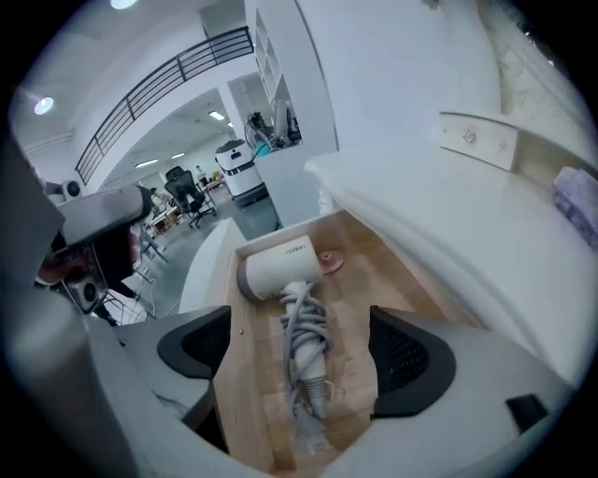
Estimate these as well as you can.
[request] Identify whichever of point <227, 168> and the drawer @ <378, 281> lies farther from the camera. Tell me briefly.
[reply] Point <227, 168> lies farther out.
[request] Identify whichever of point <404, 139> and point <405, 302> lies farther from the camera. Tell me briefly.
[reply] Point <404, 139> lies farther out.
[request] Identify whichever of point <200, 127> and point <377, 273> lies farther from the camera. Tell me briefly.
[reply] Point <200, 127> lies farther out.
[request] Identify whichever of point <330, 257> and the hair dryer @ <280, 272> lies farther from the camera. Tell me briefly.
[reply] Point <330, 257> lies farther out.
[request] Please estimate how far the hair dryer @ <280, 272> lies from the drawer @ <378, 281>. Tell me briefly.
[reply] Roughly 14.7 centimetres.
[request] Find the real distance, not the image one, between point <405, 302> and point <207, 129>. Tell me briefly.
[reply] About 526.3 centimetres apart.
